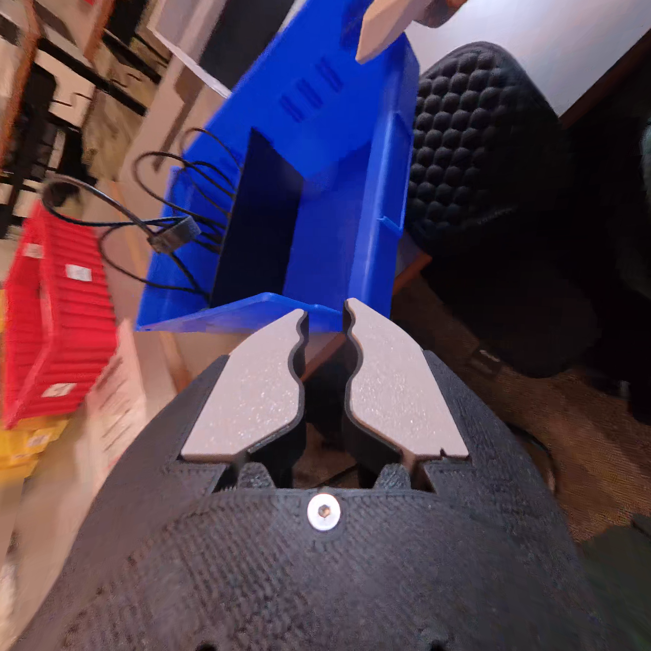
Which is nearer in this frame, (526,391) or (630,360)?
(630,360)

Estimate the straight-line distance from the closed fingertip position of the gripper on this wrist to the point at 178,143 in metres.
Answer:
0.61

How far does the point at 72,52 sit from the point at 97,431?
272.1 centimetres

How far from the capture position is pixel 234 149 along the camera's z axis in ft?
0.96

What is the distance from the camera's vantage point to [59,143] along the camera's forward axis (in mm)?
2010

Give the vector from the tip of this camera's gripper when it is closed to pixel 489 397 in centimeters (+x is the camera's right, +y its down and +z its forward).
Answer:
(52.4, 23.9, 73.0)

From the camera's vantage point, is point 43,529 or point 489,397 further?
point 489,397

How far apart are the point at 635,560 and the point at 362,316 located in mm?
280

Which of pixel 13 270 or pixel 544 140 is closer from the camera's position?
pixel 544 140

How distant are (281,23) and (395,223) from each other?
1.384 ft

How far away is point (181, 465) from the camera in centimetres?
6.1

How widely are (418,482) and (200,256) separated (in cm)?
33.1

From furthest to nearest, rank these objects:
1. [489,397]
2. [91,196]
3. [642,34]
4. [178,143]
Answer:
[489,397] > [91,196] > [178,143] > [642,34]

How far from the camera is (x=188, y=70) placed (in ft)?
1.82

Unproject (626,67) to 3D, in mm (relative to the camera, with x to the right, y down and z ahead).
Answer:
(219, -187, 198)

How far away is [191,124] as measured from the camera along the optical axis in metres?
0.52

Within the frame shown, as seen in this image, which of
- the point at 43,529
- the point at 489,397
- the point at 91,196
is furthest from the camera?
the point at 489,397

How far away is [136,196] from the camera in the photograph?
61.9 cm

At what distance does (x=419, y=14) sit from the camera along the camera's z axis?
6.67 inches

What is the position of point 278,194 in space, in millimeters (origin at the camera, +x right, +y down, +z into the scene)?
(-48, -135, 280)

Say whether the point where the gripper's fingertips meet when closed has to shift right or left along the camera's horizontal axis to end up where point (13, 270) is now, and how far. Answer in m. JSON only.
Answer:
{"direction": "left", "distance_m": 0.772}

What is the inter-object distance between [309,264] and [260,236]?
5.4 cm

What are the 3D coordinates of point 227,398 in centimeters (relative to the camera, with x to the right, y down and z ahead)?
(-2.8, 2.1, 7.7)

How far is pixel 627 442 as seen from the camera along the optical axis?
692 millimetres

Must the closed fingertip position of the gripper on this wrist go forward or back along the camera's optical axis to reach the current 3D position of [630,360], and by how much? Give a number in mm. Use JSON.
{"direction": "forward", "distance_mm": 122}

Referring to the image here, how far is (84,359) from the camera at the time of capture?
0.50 metres

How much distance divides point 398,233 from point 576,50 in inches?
8.60
